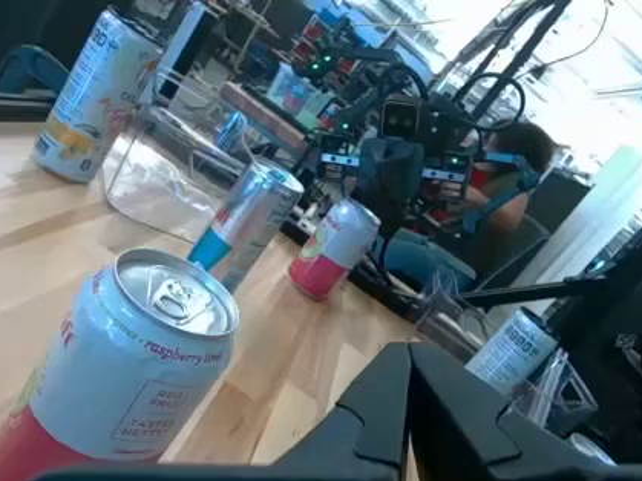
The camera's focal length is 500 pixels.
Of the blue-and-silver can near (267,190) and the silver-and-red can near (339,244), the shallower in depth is the blue-and-silver can.
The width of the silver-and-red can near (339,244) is 6.1 cm.
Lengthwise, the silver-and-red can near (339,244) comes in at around 12.5 cm.
